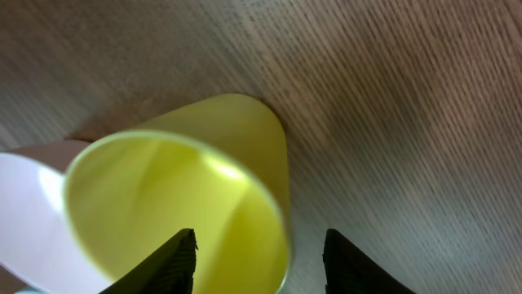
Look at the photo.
Looking down the gripper's axis, the fingertips are behind the yellow cup by six centimetres.
Centering the tool tip on the yellow cup calls for a sideways translation of four centimetres to the left.
